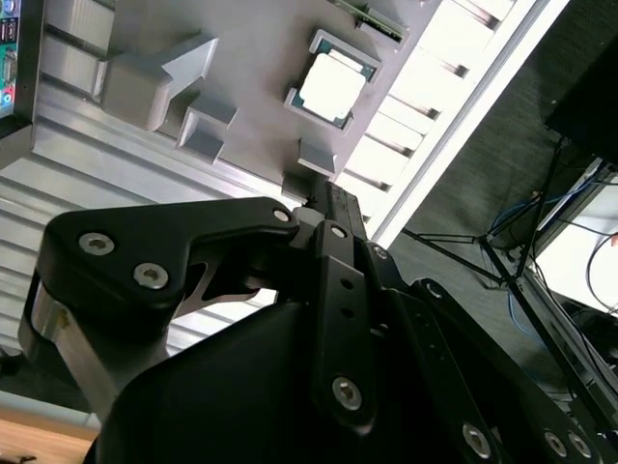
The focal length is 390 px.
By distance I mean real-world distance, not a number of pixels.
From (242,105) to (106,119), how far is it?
0.125 meters

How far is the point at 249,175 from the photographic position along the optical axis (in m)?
0.367

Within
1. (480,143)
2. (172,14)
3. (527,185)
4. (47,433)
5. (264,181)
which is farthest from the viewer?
(527,185)

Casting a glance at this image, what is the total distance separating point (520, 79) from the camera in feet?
3.614

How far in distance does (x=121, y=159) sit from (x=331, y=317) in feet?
1.127

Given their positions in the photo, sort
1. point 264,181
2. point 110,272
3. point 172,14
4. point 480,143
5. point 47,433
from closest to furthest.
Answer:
point 110,272 < point 172,14 < point 264,181 < point 47,433 < point 480,143

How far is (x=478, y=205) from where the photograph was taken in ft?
4.399

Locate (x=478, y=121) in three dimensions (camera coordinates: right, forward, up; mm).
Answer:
(152, 337, 96)

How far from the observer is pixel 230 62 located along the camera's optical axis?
0.307 metres

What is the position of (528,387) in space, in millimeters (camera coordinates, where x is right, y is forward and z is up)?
(54, 92, -38)

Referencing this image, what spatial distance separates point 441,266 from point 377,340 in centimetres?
149.5

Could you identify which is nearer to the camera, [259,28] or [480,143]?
[259,28]

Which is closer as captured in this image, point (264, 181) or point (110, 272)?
point (110, 272)

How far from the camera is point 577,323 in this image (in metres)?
1.586

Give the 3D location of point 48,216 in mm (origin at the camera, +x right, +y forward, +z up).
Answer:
(-268, 393, 15)

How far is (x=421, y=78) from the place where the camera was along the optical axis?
0.318 meters

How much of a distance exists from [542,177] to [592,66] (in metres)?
0.353

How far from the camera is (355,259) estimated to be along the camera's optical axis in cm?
12.3

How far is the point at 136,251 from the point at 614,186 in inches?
56.48

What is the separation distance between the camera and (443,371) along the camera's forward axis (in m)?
0.078

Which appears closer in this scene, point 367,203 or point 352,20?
point 352,20

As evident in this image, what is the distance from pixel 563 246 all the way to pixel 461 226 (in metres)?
0.328

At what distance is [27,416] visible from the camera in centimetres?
80.2
